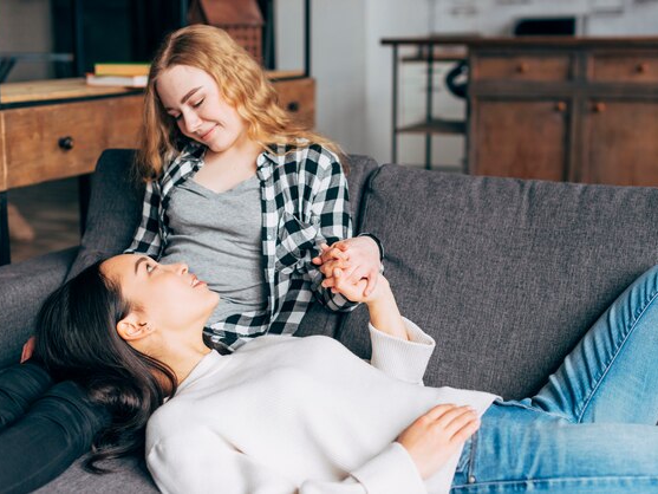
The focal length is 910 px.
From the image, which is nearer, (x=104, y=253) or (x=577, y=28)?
(x=104, y=253)

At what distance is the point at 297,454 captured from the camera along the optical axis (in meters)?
1.30

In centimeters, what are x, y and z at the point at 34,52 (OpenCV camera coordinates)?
(-188, -124, 581)

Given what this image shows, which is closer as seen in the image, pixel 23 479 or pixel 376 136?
pixel 23 479

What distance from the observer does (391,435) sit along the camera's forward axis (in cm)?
134

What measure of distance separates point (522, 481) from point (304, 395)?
0.34 metres

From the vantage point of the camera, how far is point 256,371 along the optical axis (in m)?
1.40

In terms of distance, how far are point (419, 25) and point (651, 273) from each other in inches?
183

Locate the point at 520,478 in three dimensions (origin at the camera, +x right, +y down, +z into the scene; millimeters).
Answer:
(277, 335, 1321)

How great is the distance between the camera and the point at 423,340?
157 cm

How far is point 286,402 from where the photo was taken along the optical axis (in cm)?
131

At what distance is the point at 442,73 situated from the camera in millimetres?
5942

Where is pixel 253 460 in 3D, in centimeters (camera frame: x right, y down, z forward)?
(-10, 29, 125)

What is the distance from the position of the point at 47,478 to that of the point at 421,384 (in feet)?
2.07

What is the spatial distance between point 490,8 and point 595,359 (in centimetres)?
461

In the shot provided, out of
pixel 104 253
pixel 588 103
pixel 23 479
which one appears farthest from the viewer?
pixel 588 103

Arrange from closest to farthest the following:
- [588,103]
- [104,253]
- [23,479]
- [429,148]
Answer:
[23,479] < [104,253] < [588,103] < [429,148]

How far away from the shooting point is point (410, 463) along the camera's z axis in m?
1.23

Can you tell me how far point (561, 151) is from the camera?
167 inches

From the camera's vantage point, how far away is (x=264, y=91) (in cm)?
188

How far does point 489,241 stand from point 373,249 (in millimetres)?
244

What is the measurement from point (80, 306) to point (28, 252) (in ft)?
9.26

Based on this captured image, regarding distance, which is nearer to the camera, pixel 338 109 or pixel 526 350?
pixel 526 350
